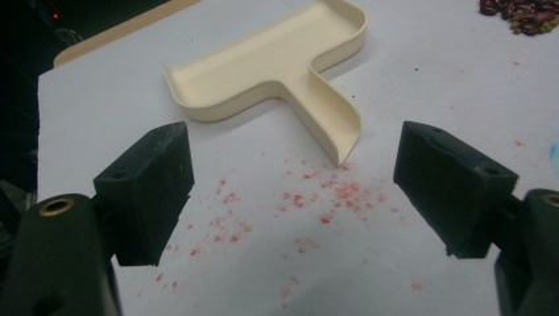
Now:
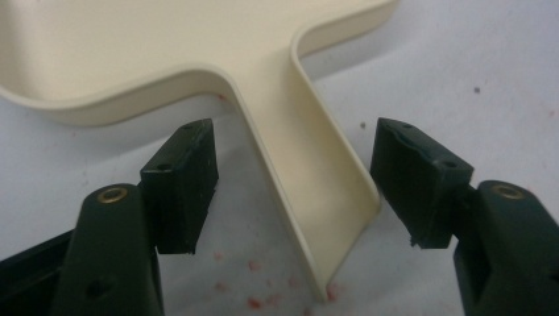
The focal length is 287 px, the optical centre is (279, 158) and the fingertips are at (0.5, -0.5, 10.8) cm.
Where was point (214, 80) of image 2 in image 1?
[276, 87]
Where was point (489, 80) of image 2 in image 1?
[423, 64]
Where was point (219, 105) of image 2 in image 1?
[277, 104]
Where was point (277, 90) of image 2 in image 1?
[306, 87]
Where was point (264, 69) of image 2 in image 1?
[300, 78]
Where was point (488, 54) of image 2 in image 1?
[421, 52]
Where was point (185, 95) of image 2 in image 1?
[260, 100]
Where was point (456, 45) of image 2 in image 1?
[401, 52]
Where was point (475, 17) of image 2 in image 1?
[411, 38]
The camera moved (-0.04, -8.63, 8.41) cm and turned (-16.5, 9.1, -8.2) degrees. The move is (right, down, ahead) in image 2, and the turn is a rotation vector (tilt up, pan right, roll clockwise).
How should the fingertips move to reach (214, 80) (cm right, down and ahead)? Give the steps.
Match in image 1: (276, 87)
Lens distortion: small
With the camera's turn undone = (276, 87) rotated by (16.5, -9.1, 8.2) degrees = (245, -15)
Shift in y = -15 − 80 = -95 px
Pixels from centre = -15 − 158 = -173 px
Depth = (focal length × move down − pixels from centre × move ahead) / shift = (287 × (-8.63) − (-173) × 8.41) / (-95) = (-2476.81 − (-1454.93)) / (-95) = -1021.88 / (-95) = 10.8 cm
Right of the camera = (x − centre x) × depth / focal length = (214 − 279) × 10.8 / 287 = -2.4 cm
Down from the camera = (y − centre y) × depth / focal length = (80 − 158) × 10.8 / 287 = -2.9 cm
From the fingertips = (right, down, depth) − fingertips = (-2.4, -2.9, 10.8) − (0.5, -0.5, 10.8) = (-2.9, -2.4, 0.0) cm
Would closing now pinch that exact spot? no
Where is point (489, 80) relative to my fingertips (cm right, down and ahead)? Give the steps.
Match in image 1: (423, 64)
Lens distortion: small
With the camera's turn undone = (423, 64) rotated by (16.5, -9.1, 8.2) degrees = (403, -7)
Shift in y = -7 − 80 = -87 px
Pixels from centre = -7 − 158 = -165 px
Depth = (focal length × move down − pixels from centre × move ahead) / shift = (287 × (-8.63) − (-165) × 8.41) / (-87) = (-2476.81 − (-1387.65)) / (-87) = -1089.16 / (-87) = 12.5 cm
Right of the camera ≈ 9.3 cm
Down from the camera ≈ -3.4 cm
From the fingertips = (right, down, depth) − fingertips = (9.3, -3.4, 12.5) − (0.5, -0.5, 10.8) = (8.8, -2.9, 1.7) cm
Would closing now pinch that exact spot? no
